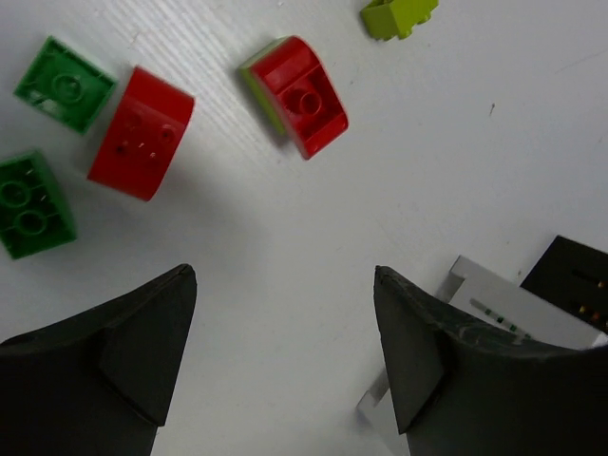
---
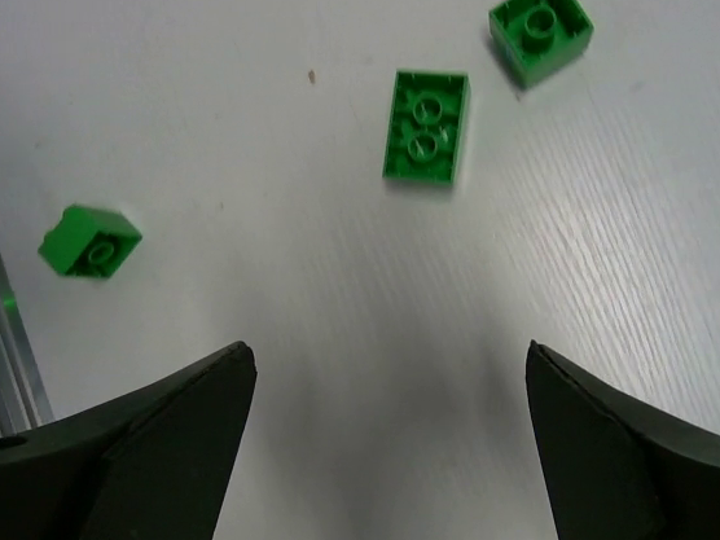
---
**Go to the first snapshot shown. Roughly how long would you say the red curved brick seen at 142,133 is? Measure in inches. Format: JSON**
{"value_in": 2}

